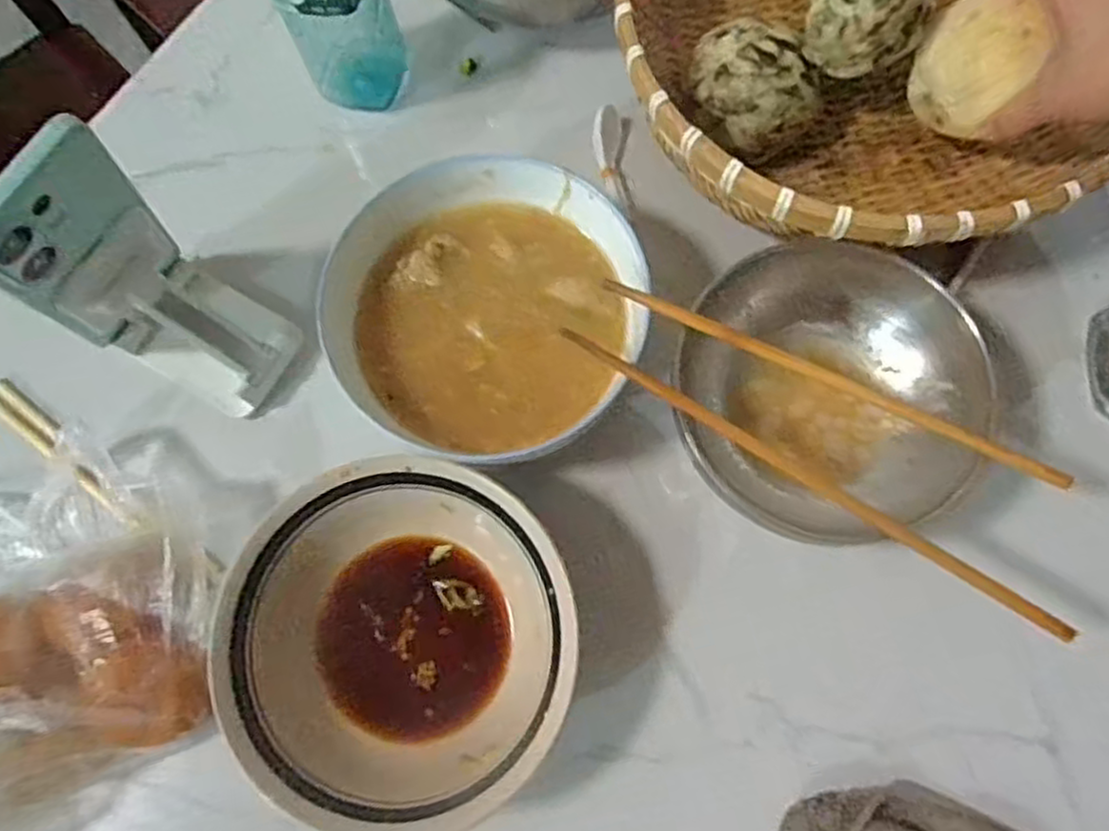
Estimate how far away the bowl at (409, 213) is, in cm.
41.3
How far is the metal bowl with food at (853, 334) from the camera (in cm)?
39.4
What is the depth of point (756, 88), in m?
0.418
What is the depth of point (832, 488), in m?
0.342
